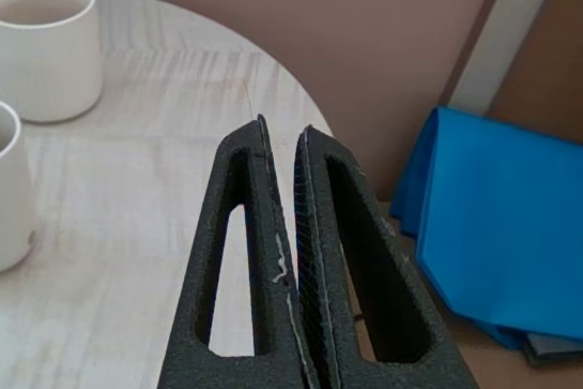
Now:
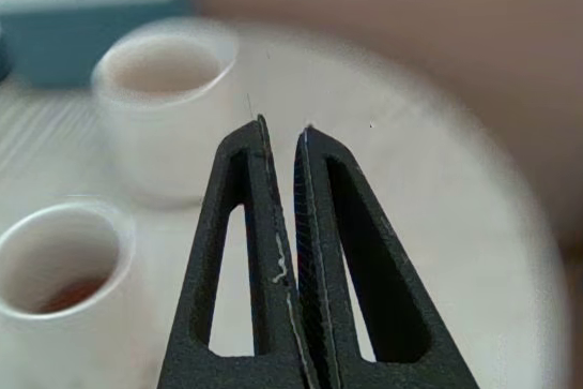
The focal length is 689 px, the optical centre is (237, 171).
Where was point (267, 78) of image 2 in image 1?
[124, 27]
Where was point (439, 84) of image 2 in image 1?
[270, 44]
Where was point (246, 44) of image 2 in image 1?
out of view
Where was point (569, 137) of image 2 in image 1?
[376, 94]
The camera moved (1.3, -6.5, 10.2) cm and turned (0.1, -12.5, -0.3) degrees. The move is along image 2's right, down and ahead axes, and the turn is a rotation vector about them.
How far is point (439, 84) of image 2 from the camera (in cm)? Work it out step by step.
Same point in image 1: (270, 44)
Lens distortion: small
Without the rotation = (270, 44) rotated by (-0.1, 12.5, 0.3) degrees = (425, 41)
Disparity in y = 41 − 84 = -43 px
Pixels from centre = 41 − 171 = -130 px
Depth = (focal length × move down − pixels from centre × move ahead) ÷ disparity = (689 × (-6.5) − (-130) × 10.2) ÷ (-43) = (-4478.5 − (-1326)) ÷ (-43) = -3152.5 ÷ (-43) = 73.3 cm
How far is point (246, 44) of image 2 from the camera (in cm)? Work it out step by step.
Same point in image 1: out of view, so can't triangulate
Depth ≈ 66.3 cm
